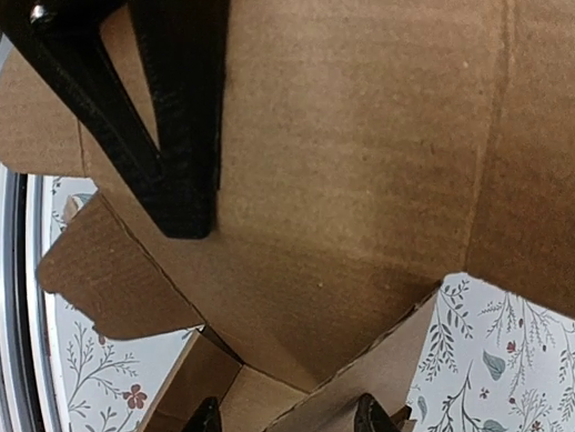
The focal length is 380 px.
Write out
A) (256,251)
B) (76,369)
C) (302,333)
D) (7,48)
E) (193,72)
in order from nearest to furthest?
(193,72), (256,251), (302,333), (76,369), (7,48)

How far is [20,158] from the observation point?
10.5 cm

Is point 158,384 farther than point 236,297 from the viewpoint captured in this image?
Yes

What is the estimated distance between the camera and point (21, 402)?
0.226 metres

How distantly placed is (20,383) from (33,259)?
0.103m

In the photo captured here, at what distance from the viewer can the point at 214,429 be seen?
82mm

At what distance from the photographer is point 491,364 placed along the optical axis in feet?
0.932

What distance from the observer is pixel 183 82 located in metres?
0.062

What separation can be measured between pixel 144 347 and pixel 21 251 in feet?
0.435

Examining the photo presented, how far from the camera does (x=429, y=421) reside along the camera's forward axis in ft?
0.873

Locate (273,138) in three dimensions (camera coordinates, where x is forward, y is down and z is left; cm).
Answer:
(6.9, -1.4, 0.3)

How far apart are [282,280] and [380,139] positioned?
0.045m

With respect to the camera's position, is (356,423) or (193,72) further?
(356,423)

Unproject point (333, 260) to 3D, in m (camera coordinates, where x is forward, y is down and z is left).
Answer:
(0.075, 0.009, -0.009)

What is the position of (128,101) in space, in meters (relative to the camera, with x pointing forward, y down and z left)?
(0.080, -0.027, 0.037)

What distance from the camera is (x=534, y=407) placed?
28.1 centimetres

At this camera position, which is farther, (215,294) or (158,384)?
(158,384)

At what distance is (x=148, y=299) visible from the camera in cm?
13.6

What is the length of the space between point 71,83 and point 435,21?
76 millimetres

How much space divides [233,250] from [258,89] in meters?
0.041

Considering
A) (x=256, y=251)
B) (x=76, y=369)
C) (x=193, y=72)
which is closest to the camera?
(x=193, y=72)

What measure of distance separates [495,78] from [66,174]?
11.7 centimetres

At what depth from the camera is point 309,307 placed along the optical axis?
3.74 inches
